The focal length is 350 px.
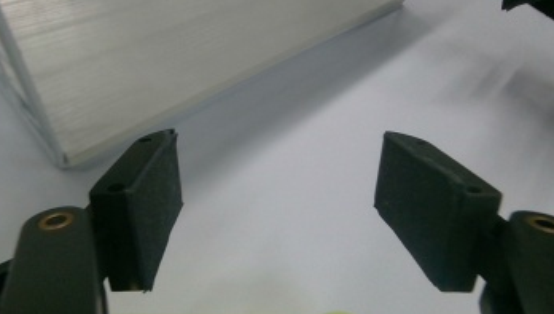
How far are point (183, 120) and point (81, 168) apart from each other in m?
0.07

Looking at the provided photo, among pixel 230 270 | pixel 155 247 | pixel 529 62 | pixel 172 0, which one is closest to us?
pixel 155 247

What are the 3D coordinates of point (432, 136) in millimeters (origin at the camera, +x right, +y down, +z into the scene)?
(134, -18, 307)

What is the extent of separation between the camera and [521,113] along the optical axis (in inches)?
14.54

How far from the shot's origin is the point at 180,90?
0.24 metres

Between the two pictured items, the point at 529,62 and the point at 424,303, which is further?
the point at 529,62

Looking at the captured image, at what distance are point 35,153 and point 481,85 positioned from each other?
0.41 m

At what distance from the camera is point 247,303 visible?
0.19 meters

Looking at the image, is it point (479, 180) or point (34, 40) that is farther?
point (34, 40)

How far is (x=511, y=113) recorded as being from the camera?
364mm

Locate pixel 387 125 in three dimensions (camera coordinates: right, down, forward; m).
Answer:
(0.093, -0.027, 0.298)

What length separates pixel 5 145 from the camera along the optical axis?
0.19m

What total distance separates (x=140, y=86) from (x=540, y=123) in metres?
0.39

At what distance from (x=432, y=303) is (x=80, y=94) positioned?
0.847ft

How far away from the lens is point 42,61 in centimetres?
21.5

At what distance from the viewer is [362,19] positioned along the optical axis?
1.165 ft

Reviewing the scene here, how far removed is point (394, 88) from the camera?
1.075ft

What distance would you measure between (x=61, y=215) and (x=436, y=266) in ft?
0.28

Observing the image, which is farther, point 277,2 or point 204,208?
point 277,2

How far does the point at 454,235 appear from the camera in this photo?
0.08 meters

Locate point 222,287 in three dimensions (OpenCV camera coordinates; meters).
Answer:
(-0.031, 0.072, 0.187)

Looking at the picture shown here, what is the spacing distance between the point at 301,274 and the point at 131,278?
0.15m

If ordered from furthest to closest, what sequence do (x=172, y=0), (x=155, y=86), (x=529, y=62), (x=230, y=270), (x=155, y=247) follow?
(x=529, y=62)
(x=172, y=0)
(x=155, y=86)
(x=230, y=270)
(x=155, y=247)
